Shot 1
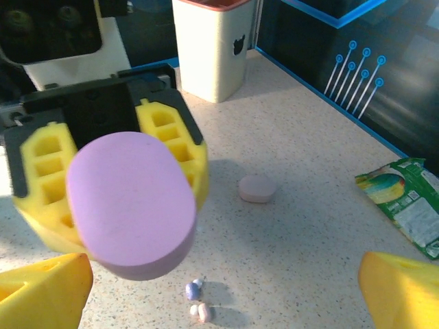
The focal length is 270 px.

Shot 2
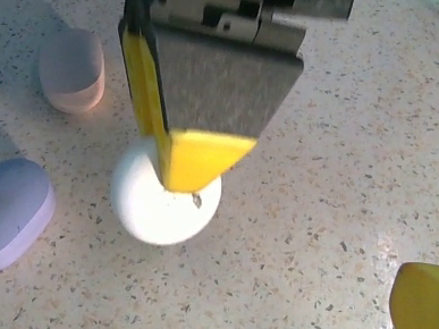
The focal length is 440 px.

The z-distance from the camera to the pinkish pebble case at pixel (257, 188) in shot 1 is 43 centimetres.
